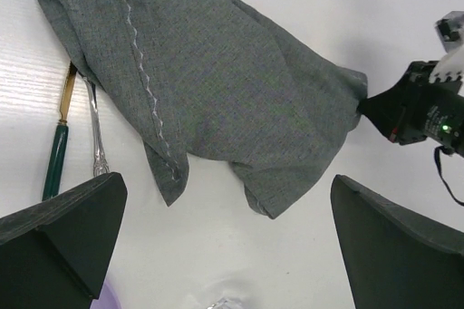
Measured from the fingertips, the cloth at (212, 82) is 257 mm away.
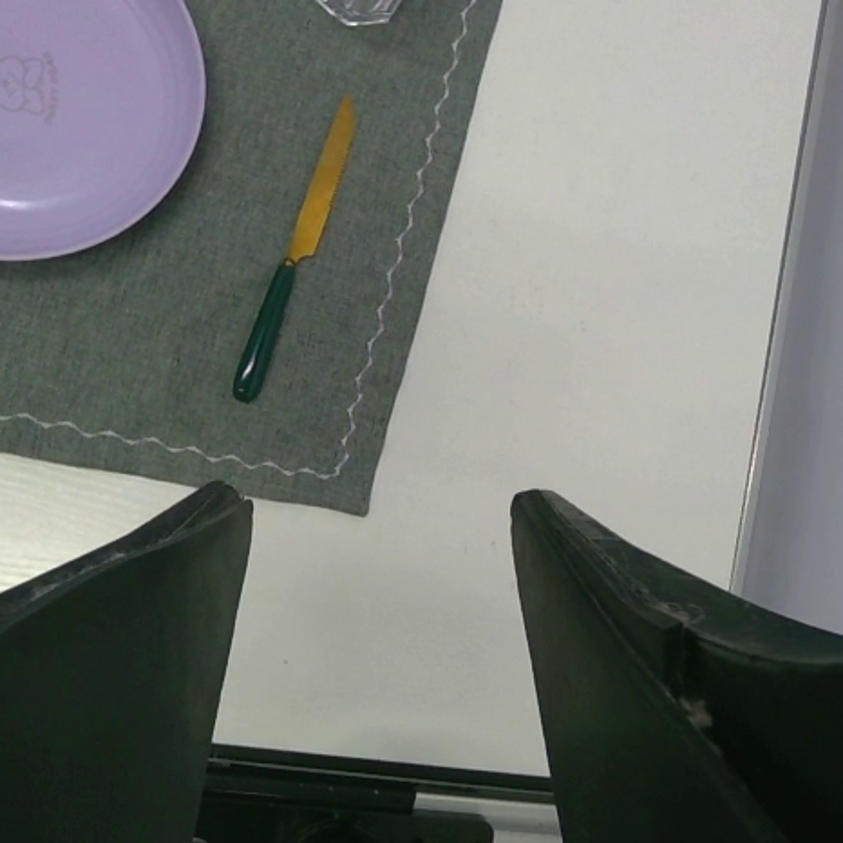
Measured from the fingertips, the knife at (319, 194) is 311 mm away.
